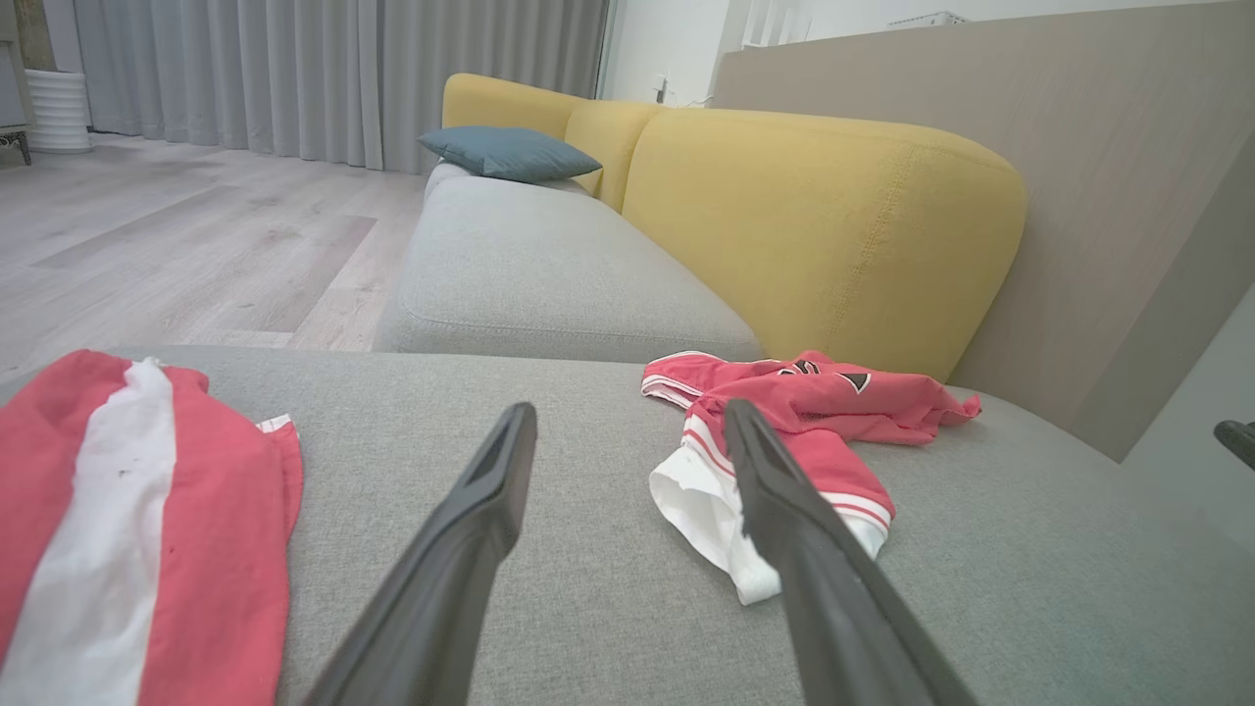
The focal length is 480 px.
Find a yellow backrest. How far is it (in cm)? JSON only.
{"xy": [843, 222], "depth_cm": 66.7}
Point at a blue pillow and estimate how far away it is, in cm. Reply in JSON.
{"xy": [503, 153], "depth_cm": 153.2}
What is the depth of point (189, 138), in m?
2.811
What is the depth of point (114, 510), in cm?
18.1
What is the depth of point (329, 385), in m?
0.350
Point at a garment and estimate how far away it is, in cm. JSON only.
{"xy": [829, 403], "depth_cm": 36.5}
